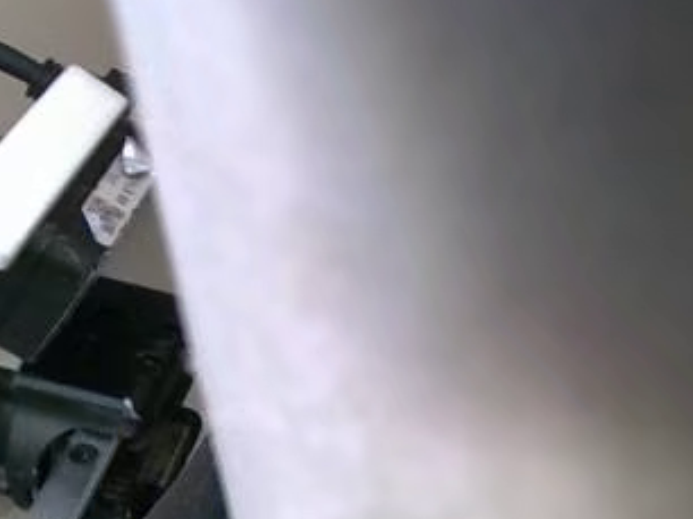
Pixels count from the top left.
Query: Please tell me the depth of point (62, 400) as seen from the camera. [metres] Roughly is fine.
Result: That's 0.20 m.
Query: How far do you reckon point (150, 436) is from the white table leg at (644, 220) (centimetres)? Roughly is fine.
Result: It comes to 17 cm.
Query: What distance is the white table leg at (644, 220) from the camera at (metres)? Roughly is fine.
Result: Somewhere near 0.04 m.
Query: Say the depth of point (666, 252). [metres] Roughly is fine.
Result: Roughly 0.05 m.
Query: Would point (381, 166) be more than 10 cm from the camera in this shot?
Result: No.
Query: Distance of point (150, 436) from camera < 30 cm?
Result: Yes.
